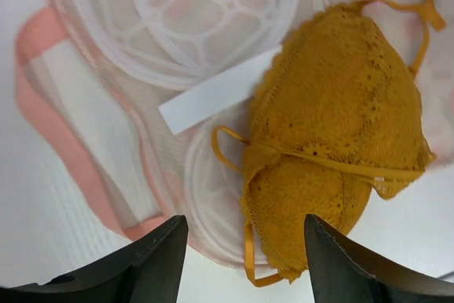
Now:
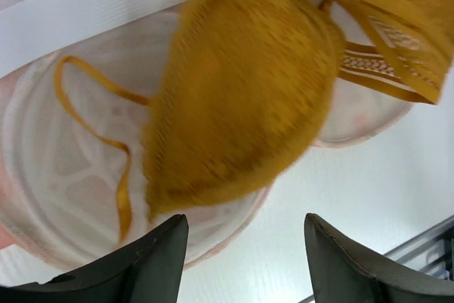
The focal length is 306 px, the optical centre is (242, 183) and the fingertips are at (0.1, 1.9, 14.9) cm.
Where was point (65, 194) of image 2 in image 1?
[212, 204]
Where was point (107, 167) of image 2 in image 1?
[236, 185]
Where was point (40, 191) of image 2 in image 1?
[199, 202]
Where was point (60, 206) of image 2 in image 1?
[209, 212]
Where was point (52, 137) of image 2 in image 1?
[208, 167]
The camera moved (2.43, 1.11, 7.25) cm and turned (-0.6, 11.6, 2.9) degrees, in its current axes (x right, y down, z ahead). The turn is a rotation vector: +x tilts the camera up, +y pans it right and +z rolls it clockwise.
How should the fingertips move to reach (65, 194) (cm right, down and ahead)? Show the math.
Same point in image 1: (212, 204)
Lens distortion: small
Without the rotation = (212, 204) rotated by (0.6, -11.6, -2.9) degrees = (148, 205)
Shift in x = 148 − 65 = 83 px
Pixels from centre = 148 − 242 = -94 px
Depth = (focal length × move right − pixels from centre × move ahead) / shift = (306 × 2.43 − (-94) × 7.25) / 83 = (743.58 − (-681.5)) / 83 = 1425.08 / 83 = 17.2 cm
Right of the camera ≈ -10.1 cm
Down from the camera ≈ 0.7 cm
From the fingertips = (right, down, depth) − fingertips = (-10.1, 0.7, 17.2) − (0.1, 1.9, 14.9) = (-10.2, -1.2, 2.3) cm
Would the fingertips close on that exact spot? no
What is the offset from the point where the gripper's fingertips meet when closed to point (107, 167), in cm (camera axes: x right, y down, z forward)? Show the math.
Same point in image 1: (236, 185)
Lens distortion: small
Without the rotation = (236, 185) rotated by (0.6, -11.6, -2.9) degrees = (173, 184)
Shift in x = 173 − 107 = 66 px
Pixels from centre = 173 − 242 = -69 px
Depth = (focal length × move right − pixels from centre × move ahead) / shift = (306 × 2.43 − (-69) × 7.25) / 66 = (743.58 − (-500.25)) / 66 = 1243.83 / 66 = 18.8 cm
Right of the camera = (x − centre x) × depth / focal length = (107 − 242) × 18.8 / 306 = -8.3 cm
Down from the camera = (y − centre y) × depth / focal length = (167 − 183) × 18.8 / 306 = -1.0 cm
From the fingertips = (right, down, depth) − fingertips = (-8.3, -1.0, 18.8) − (0.1, 1.9, 14.9) = (-8.4, -2.9, 3.9) cm
Would the fingertips close on that exact spot? no
